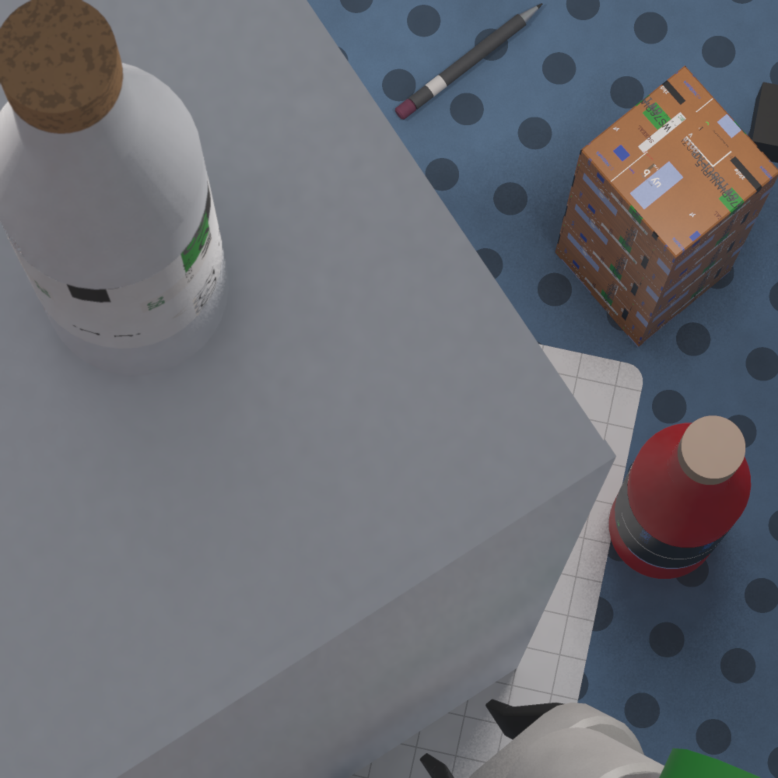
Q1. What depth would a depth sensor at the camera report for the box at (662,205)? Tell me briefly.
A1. 134.9 cm or so.

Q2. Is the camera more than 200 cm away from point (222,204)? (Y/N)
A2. N

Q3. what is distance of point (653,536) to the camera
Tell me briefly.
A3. Around 140.0 cm.

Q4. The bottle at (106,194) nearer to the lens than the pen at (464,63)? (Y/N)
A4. Y

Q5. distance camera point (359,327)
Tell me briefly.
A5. Close to 89.3 cm.

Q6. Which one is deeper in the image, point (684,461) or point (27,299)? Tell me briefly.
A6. Point (684,461) is the farther one.

